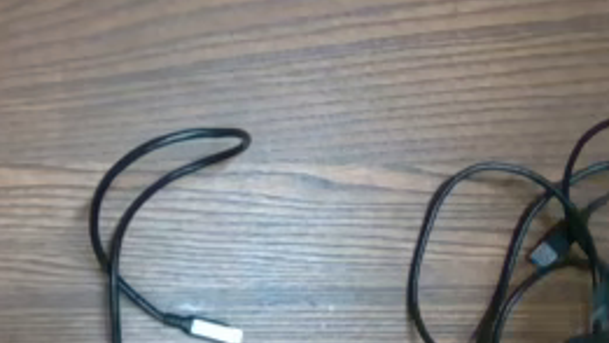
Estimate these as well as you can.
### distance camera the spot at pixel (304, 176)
around 0.451 m

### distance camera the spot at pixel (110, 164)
around 0.424 m

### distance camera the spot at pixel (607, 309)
around 0.435 m

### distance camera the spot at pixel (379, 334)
around 0.440 m

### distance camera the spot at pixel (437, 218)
around 0.466 m

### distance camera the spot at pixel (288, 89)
around 0.461 m

